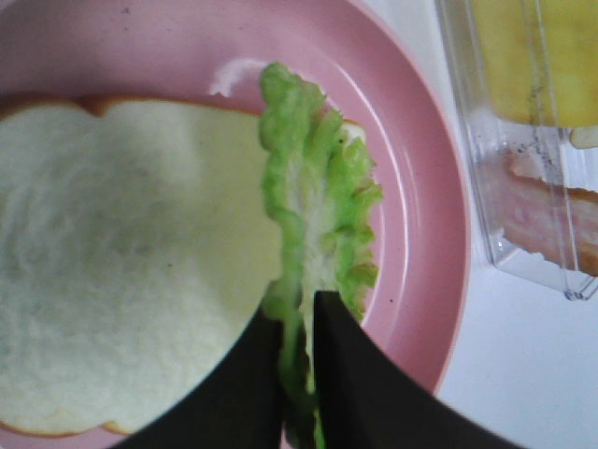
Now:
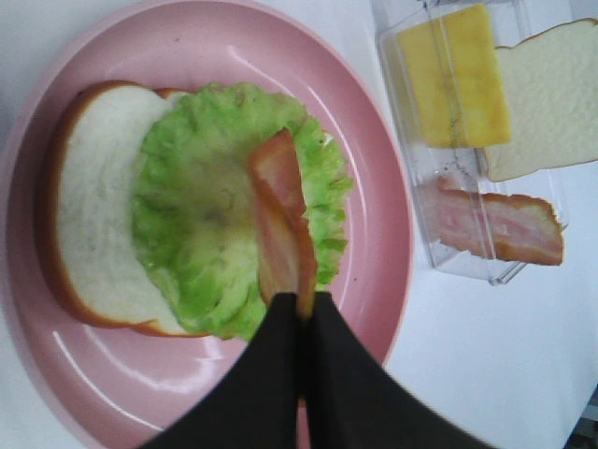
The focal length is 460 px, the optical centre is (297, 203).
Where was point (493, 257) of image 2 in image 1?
[575, 268]
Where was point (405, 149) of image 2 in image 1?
[465, 118]
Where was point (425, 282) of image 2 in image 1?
[482, 281]
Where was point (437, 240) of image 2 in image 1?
[500, 232]
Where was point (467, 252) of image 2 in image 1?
[539, 255]
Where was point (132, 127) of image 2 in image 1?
[51, 167]
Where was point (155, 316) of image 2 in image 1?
[111, 417]
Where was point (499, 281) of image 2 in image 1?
[578, 295]
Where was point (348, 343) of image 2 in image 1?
on the gripper
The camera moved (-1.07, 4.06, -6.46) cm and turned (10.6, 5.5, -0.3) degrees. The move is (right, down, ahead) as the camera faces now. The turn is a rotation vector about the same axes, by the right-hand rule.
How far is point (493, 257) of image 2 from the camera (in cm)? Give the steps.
Same point in image 1: (575, 268)
Lens distortion: small
Corrected for the turn = (575, 268) rotated by (-10.6, -5.5, 0.3) degrees = (528, 354)
Parallax in y = 354 - 257 = 97 px
Pixels from centre = 354 - 203 = 151 px
Depth = (focal length · move down - pixels from centre · move ahead) / parallax = (460 · 4.06 - 151 · (-6.46)) / 97 = (1867.6 - (-975.46)) / 97 = 2843.06 / 97 = 29.3 cm
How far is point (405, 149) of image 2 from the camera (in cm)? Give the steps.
Same point in image 1: (465, 118)
Lens distortion: small
Corrected for the turn = (465, 118) rotated by (-10.6, -5.5, 0.3) degrees = (414, 206)
Parallax in y = 206 - 149 = 57 px
Pixels from centre = 206 - 203 = 3 px
Depth = (focal length · move down - pixels from centre · move ahead) / parallax = (460 · 4.06 - 3 · (-6.46)) / 57 = (1867.6 - (-19.38)) / 57 = 1886.98 / 57 = 33.1 cm
